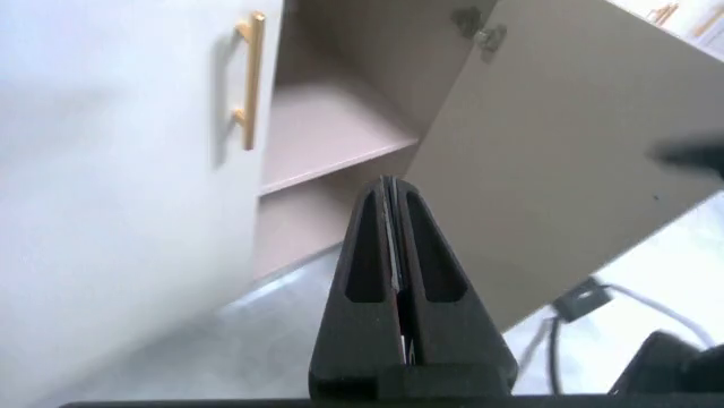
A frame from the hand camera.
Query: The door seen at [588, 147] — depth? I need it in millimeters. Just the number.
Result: 537
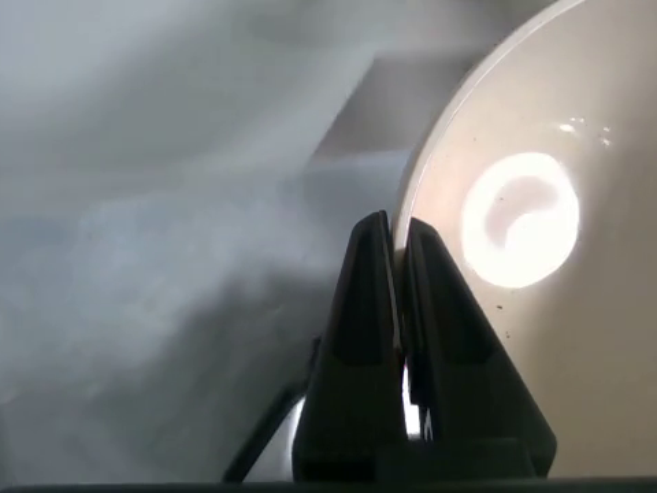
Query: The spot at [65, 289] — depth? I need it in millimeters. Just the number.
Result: 631
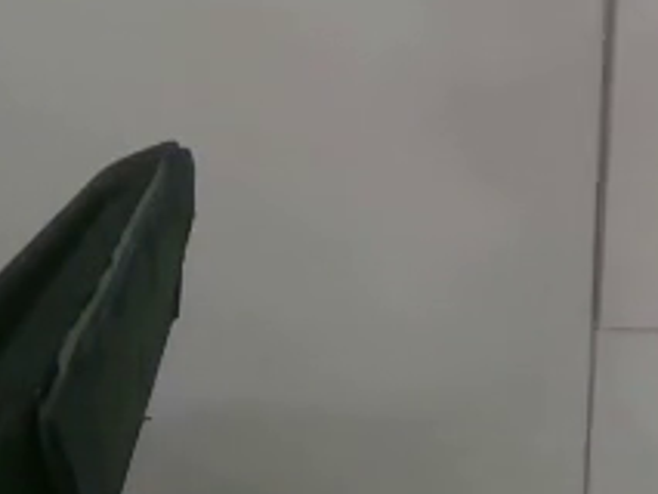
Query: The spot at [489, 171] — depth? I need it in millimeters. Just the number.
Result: 471
